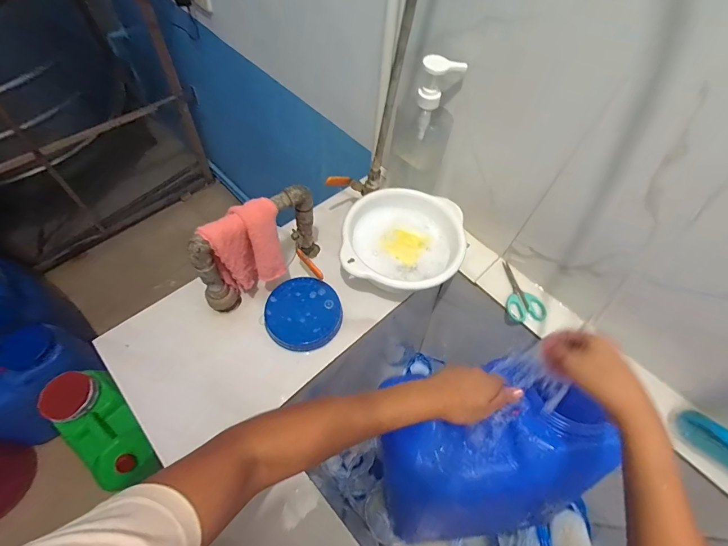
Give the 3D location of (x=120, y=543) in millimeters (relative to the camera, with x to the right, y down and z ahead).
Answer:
(-142, 158, 208)

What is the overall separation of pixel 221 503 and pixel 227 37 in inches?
47.79

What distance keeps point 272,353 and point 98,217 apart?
5.239 ft

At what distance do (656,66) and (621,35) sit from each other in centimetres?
4.9

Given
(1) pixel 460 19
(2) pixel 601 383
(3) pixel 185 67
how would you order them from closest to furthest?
(2) pixel 601 383
(1) pixel 460 19
(3) pixel 185 67

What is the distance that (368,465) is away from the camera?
813mm

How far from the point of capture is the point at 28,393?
0.950 m

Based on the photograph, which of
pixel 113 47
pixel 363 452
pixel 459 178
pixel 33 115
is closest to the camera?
pixel 459 178

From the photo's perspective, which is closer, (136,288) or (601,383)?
(601,383)

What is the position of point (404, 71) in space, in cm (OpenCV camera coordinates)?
(6.8, -33.4, 59.0)

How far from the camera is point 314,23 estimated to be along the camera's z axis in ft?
3.124

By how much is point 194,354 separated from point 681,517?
0.575 metres

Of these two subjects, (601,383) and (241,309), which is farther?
(241,309)

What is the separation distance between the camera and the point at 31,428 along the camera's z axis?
1.023 m

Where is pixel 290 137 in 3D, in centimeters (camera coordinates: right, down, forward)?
(-28.7, -53.1, 138.9)

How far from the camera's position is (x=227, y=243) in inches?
18.34

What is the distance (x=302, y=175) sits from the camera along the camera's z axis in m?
1.405

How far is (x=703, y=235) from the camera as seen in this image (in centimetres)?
42.3

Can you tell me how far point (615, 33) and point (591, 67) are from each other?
0.037 m

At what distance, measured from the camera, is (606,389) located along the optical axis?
345mm

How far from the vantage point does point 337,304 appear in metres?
0.574

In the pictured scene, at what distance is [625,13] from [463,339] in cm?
72.6
